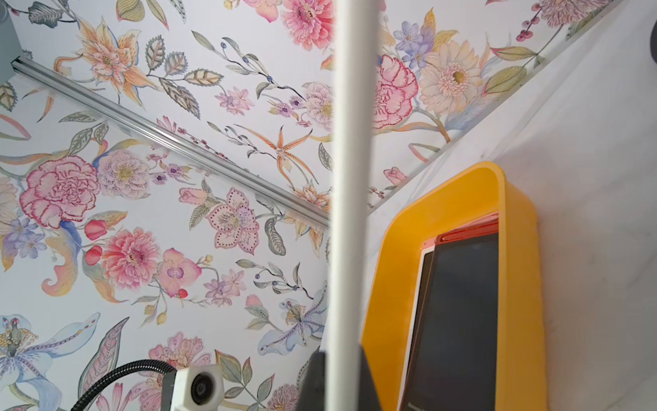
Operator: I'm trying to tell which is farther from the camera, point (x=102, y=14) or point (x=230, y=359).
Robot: The more distant is point (x=230, y=359).
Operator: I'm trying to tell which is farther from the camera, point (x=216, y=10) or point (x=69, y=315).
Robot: The more distant is point (x=69, y=315).
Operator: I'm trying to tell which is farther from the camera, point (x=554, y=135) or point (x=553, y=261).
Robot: The more distant is point (x=554, y=135).
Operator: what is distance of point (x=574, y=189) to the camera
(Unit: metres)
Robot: 0.348 m, roughly.
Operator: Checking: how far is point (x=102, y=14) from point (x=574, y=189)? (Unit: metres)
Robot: About 0.846 m.
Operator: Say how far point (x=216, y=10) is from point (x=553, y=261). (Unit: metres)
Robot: Somewhere around 0.622 m.
